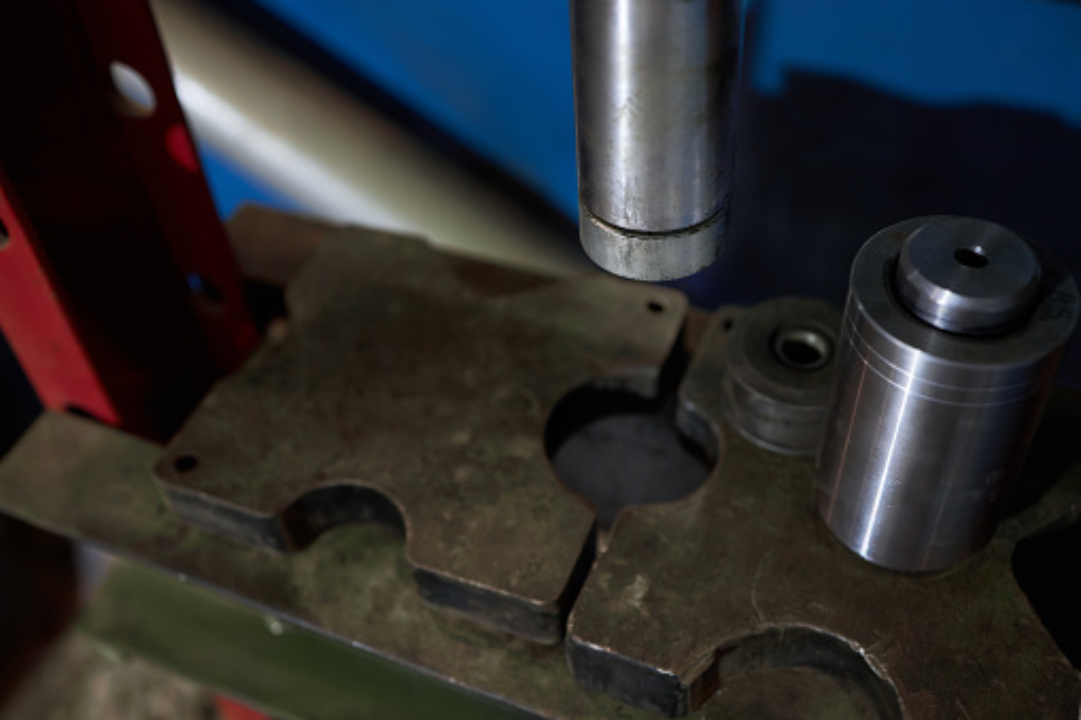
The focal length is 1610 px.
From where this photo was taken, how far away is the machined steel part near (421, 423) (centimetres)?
Approximately 49.4 centimetres
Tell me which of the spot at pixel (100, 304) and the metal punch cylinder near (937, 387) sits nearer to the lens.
The metal punch cylinder near (937, 387)
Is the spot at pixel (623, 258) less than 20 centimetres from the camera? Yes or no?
No
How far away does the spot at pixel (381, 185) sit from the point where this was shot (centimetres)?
Approximately 66.6 centimetres
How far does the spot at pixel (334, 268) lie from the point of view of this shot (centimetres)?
Approximately 54.6 centimetres
